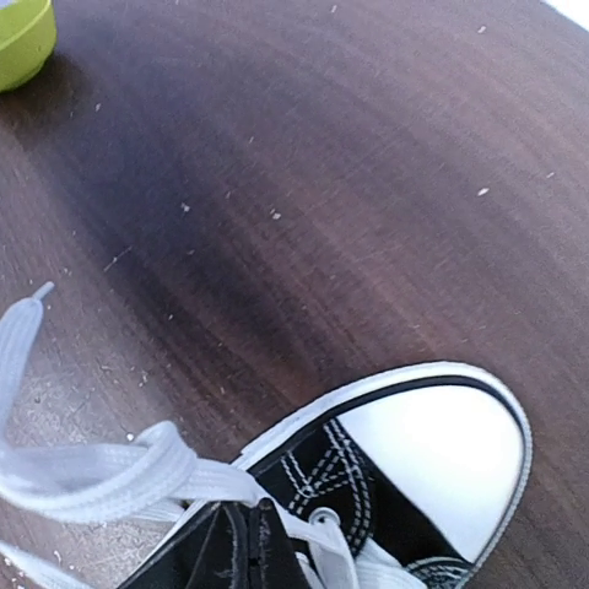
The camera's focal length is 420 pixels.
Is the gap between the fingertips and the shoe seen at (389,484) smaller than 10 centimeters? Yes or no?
Yes
